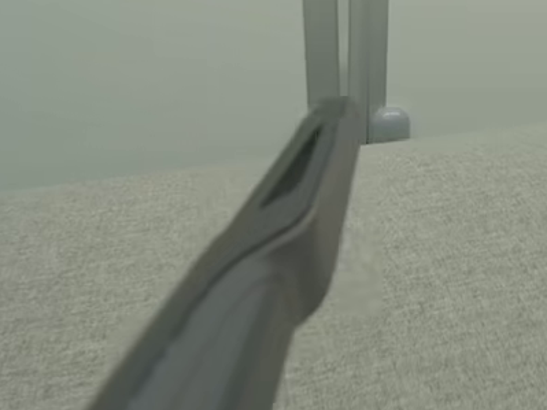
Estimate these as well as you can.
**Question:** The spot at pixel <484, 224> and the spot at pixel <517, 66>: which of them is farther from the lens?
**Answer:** the spot at pixel <517, 66>

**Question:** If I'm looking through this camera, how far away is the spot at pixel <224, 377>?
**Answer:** Its depth is about 2.8 inches.

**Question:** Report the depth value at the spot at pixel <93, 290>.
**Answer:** About 10.8 inches from the camera.

